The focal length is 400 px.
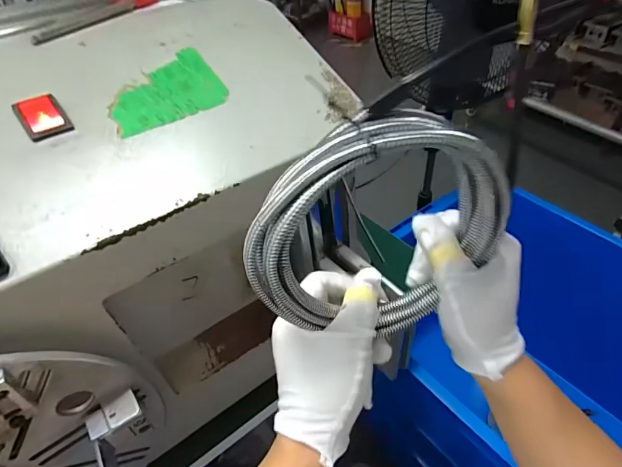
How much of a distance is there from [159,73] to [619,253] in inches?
37.66

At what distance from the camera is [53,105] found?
0.955 ft

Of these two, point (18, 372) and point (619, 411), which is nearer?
point (18, 372)

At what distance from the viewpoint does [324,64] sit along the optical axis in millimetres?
362

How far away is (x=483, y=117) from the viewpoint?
2252mm

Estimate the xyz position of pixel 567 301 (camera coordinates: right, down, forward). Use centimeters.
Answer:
(70.1, 18.6, 99.9)

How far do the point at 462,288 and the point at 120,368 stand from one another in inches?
9.25

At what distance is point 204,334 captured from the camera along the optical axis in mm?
384

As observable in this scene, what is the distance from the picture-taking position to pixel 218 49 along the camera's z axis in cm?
34.7

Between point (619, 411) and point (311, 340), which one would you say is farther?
point (619, 411)

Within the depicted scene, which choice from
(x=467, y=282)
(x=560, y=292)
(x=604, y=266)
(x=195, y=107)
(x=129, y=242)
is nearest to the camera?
(x=467, y=282)

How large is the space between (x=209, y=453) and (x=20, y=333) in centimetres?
26.1

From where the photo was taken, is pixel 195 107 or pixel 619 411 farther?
pixel 619 411

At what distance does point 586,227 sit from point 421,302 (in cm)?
86.1

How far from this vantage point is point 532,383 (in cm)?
24.9

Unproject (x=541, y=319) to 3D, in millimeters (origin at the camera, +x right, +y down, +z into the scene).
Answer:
(690, 257, 1099)

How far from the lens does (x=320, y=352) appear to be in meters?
0.235

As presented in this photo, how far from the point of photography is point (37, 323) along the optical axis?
0.244m

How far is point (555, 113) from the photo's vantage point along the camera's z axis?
1.802 metres

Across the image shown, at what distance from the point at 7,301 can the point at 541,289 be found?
1.190 meters

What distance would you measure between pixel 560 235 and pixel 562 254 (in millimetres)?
53

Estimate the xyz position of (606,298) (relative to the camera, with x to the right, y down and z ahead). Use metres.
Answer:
(0.721, 0.159, 0.886)

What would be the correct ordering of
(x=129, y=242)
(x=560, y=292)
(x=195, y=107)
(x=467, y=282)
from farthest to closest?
(x=560, y=292) > (x=195, y=107) > (x=129, y=242) > (x=467, y=282)
